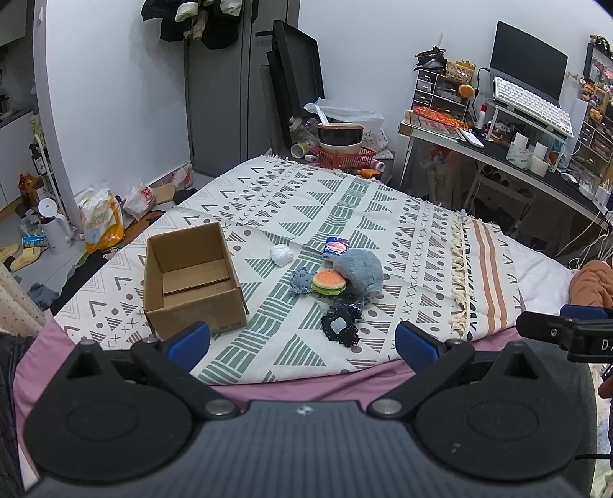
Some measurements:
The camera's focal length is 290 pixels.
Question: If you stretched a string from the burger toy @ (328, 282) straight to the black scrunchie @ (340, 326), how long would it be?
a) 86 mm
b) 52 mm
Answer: a

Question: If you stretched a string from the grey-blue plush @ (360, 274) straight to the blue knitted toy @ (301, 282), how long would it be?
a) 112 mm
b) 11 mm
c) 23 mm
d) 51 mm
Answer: a

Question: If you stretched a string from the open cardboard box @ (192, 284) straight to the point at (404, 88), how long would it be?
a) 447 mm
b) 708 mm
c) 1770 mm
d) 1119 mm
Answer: d

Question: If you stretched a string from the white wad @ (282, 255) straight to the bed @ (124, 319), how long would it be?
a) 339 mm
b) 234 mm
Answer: a

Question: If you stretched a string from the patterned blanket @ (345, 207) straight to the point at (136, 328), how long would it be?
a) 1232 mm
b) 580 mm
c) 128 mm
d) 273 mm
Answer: b

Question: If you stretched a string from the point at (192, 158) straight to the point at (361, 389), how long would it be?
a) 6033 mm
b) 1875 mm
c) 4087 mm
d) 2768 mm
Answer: b

